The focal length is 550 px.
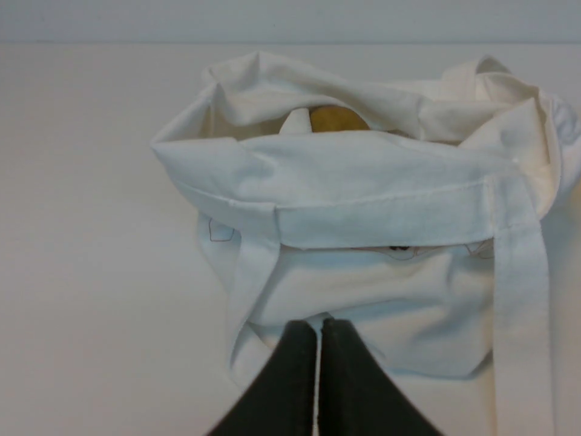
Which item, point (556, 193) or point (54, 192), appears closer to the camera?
point (556, 193)

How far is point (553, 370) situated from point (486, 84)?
17.6cm

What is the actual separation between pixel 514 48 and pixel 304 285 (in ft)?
1.267

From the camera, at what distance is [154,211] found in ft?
1.202

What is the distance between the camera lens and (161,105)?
0.469m

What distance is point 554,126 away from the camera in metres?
0.276

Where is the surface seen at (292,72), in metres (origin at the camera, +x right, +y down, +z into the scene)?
(0.001, -0.091, 0.343)

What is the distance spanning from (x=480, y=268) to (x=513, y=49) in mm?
348

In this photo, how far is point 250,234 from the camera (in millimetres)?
287

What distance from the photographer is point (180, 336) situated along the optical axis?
290mm

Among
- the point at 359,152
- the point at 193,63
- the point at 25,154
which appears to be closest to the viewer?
the point at 359,152

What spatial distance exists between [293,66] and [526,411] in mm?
232

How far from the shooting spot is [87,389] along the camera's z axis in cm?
26.8

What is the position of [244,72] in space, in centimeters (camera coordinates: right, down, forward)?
(-2.8, -9.1, 34.3)

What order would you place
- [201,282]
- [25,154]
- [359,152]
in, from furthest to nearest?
1. [25,154]
2. [201,282]
3. [359,152]

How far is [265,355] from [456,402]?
9.4 centimetres

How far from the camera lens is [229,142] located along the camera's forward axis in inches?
10.28

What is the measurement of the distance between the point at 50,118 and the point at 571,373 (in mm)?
415

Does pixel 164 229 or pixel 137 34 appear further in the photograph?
pixel 137 34

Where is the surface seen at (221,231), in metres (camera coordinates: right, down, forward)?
(-0.043, 0.009, 0.344)

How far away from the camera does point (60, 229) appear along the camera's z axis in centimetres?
35.5

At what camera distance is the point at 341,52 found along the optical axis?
0.535 m

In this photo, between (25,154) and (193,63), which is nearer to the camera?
(25,154)
